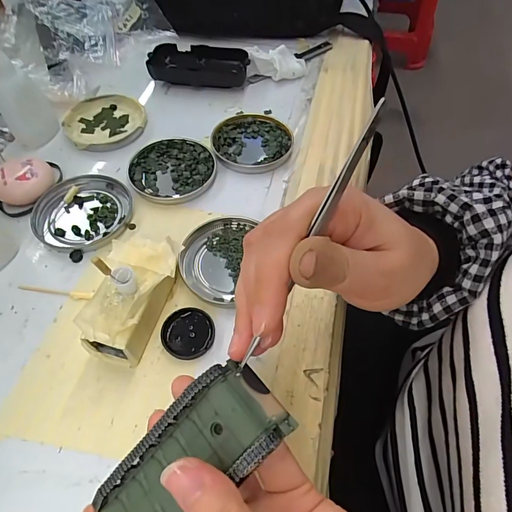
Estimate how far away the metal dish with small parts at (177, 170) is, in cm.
34.6
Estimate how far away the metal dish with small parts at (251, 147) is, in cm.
37.0
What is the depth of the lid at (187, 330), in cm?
25.9
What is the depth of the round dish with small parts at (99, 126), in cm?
38.4
